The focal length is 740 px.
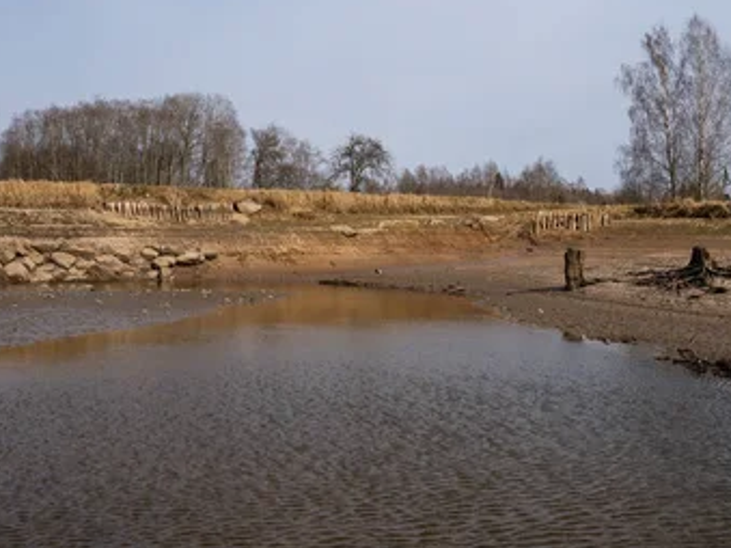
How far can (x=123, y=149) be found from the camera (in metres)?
64.0

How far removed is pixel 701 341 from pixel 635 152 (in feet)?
100

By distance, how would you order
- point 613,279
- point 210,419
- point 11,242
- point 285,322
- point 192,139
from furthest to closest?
1. point 192,139
2. point 11,242
3. point 613,279
4. point 285,322
5. point 210,419

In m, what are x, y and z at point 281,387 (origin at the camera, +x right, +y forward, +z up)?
(-0.94, 8.72, -1.30)

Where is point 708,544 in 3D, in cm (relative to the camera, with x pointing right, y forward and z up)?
(195, 404, -155)

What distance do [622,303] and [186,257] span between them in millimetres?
17210

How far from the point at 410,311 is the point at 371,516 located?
38.8 ft

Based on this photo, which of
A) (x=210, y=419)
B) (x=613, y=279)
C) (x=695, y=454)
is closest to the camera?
(x=695, y=454)

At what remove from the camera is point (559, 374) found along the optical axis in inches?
355

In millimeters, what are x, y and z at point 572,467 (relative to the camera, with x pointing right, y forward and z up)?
(1570, 5486, -1464)

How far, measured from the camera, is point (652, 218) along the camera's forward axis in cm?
3121

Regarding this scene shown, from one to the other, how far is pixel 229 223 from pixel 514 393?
1051 inches

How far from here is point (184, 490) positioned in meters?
5.29

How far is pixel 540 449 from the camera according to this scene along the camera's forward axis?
5.96m

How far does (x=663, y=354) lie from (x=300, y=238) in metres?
22.1

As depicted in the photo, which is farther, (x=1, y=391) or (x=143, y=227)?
(x=143, y=227)

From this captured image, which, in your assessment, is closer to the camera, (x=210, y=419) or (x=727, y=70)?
(x=210, y=419)

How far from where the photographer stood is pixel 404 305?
17920mm

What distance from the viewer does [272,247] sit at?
30.1 meters

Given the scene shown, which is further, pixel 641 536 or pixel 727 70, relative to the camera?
pixel 727 70

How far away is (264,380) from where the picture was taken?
910cm

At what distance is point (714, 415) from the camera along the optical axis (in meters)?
6.80

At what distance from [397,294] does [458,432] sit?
14364 millimetres
